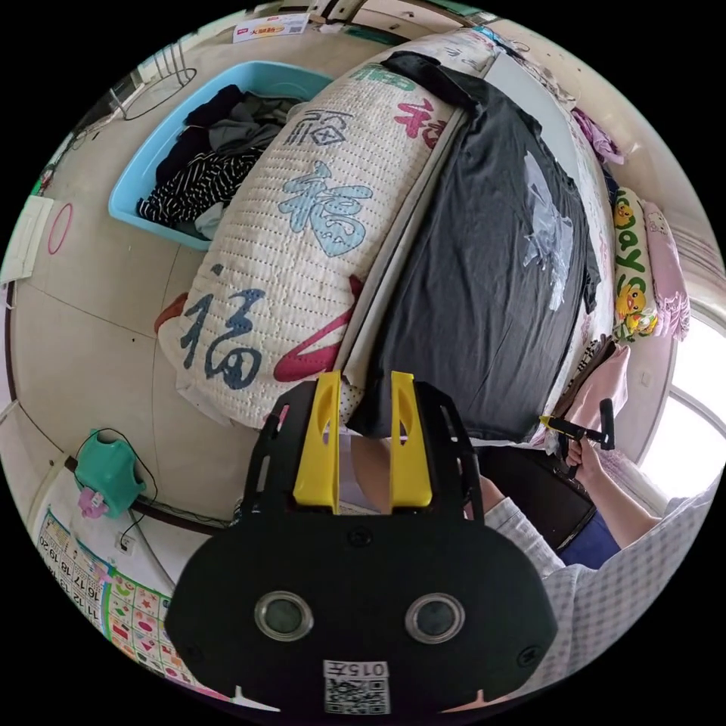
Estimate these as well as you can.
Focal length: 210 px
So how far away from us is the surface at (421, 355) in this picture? 21.0 centimeters
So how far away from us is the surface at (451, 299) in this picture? 20.3 centimeters
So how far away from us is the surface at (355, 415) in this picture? 20.3 centimeters
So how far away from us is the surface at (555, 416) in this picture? 47.7 centimeters
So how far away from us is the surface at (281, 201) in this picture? 13.5 centimeters
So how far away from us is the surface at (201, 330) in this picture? 14.8 centimeters
